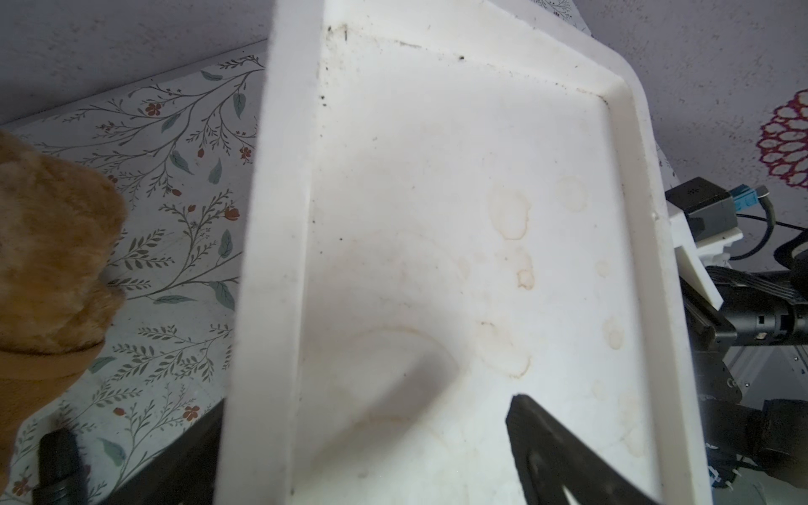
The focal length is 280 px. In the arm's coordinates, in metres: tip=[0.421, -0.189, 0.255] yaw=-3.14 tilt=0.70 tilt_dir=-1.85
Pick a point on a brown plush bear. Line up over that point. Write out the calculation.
Brown plush bear: pixel (63, 209)
Where the gripper would land: (386, 408)
Offset right in the picture ≈ -0.198 m
Offset up in the picture ≈ 0.094 m
Picture right, in the arm's axes = (cos(yaw), sin(yaw)) = (cos(-3.14), sin(-3.14)) = (-1.000, -0.002)
Picture up, in the arm's axes = (-sin(yaw), cos(yaw)) = (0.002, -1.000)
Move = offset right × picture right + offset up × picture up = -0.198 × (-1.000, -0.002) + 0.094 × (0.002, -1.000) = (0.198, -0.094) m
Goal = tip + move = (0.421, -0.189) + (0.198, -0.094) = (0.619, -0.283) m
Distance to move = √(0.198² + (-0.094)²) = 0.219 m
Lined up to begin with (within 0.02 m)? 0.219 ≥ 0.02, so no
